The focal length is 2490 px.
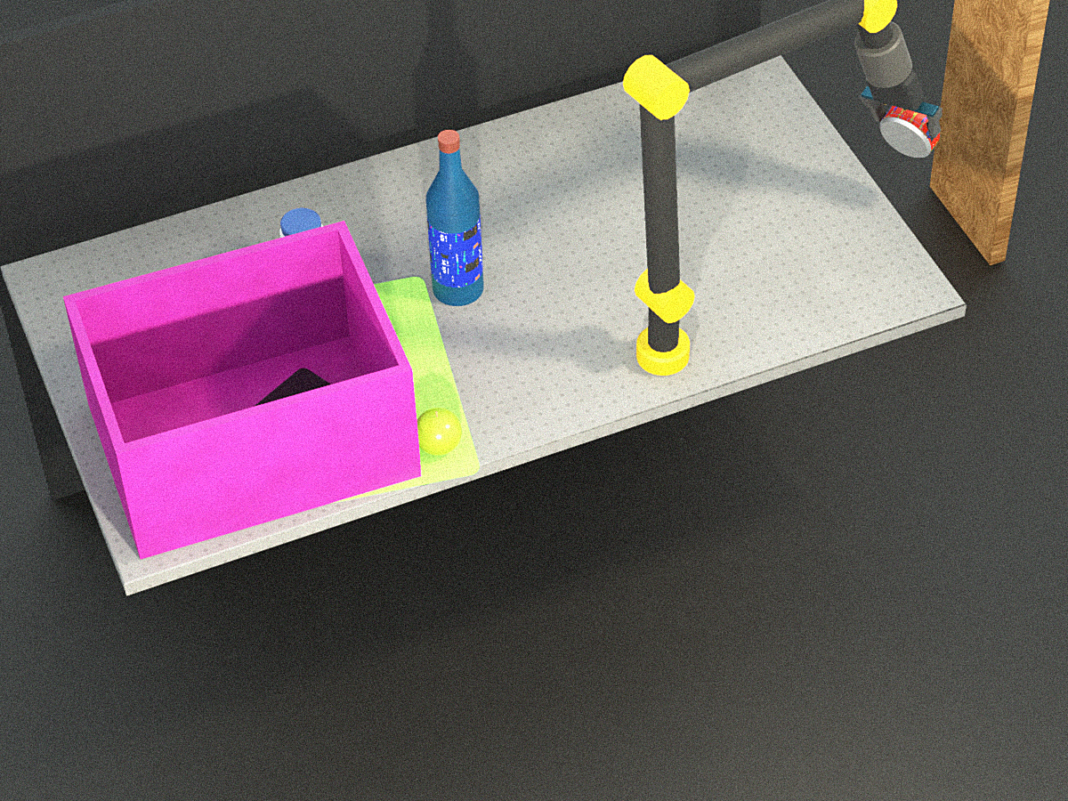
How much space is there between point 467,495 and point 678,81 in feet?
4.059

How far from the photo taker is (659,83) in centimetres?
314.6

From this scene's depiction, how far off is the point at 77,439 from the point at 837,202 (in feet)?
3.909

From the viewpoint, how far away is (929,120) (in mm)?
3553

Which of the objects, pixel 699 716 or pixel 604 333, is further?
pixel 699 716

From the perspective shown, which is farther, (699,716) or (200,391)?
(699,716)

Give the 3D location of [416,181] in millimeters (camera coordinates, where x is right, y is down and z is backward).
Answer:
(-180, -338, -3839)

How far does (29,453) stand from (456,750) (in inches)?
38.15

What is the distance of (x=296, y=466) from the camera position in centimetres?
333.7

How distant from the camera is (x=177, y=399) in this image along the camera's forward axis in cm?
354.5

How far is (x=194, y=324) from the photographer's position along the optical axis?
3.489 metres

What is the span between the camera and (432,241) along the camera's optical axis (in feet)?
11.754

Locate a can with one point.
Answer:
[907,132]

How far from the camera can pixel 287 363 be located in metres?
3.586

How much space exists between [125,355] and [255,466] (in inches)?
12.12

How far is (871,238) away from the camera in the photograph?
373.6cm

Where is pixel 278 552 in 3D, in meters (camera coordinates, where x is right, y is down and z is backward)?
(-0.425, 0.252, -4.138)

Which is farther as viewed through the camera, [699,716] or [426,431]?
[699,716]
